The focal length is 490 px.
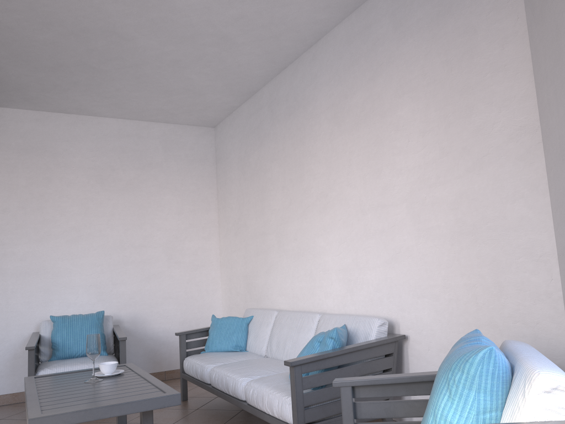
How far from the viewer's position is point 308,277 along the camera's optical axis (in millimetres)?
4044

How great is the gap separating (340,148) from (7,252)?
344 centimetres

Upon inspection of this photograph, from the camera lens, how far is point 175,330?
17.9ft

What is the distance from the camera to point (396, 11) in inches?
123

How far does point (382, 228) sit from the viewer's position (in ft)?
10.6

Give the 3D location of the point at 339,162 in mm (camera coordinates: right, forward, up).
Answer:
(427, 3662, 370)

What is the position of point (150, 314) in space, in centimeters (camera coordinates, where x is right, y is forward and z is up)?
(-144, 534, -112)

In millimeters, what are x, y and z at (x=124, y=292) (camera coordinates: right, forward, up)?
(-1689, 5246, -861)

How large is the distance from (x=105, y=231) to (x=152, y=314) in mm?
1038

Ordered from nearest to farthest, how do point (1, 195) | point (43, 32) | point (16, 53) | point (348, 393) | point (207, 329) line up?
point (348, 393)
point (43, 32)
point (16, 53)
point (207, 329)
point (1, 195)

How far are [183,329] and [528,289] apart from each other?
4025 millimetres

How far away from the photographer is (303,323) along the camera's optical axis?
144 inches

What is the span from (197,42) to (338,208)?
5.61 feet

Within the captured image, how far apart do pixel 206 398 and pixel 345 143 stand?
2589mm

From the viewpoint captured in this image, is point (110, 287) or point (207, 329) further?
point (110, 287)

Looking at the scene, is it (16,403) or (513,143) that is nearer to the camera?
(513,143)

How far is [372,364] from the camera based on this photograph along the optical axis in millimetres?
2845

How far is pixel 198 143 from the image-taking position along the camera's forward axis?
589 cm

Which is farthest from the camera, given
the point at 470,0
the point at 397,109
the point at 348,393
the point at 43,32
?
the point at 43,32

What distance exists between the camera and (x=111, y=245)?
17.2ft

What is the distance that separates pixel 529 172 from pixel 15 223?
4.60m

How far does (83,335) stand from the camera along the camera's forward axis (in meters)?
4.54

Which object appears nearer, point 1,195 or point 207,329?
point 207,329
